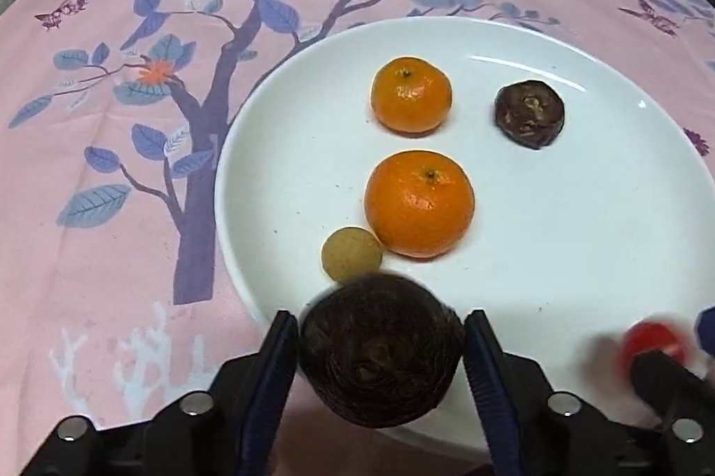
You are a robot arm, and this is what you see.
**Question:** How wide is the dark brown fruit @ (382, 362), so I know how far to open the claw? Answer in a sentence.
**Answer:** From the image, the width of the dark brown fruit @ (382, 362) is estimated at 42 millimeters.

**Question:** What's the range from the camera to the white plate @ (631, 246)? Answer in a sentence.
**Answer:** Measured from the camera, the white plate @ (631, 246) is 198 millimeters away.

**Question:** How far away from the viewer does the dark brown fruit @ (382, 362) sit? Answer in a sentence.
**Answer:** The depth of the dark brown fruit @ (382, 362) is 102 millimeters.

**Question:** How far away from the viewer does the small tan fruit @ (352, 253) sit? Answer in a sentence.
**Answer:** The distance from the camera to the small tan fruit @ (352, 253) comes out to 166 millimeters.

